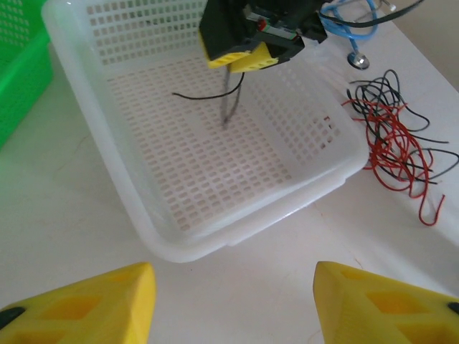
Are my finger tips less than 10 cm off from the green basket at <26, 72>? (yes/no)

no

How far laterally do the gripper fingers have to travel to be aligned with the white basket at <201, 185>? Use cm.

3.9 to the left

Project the fingertip-to-white basket at <201, 185> vector onto the approach axis: how long is it? Use cm.

24.8

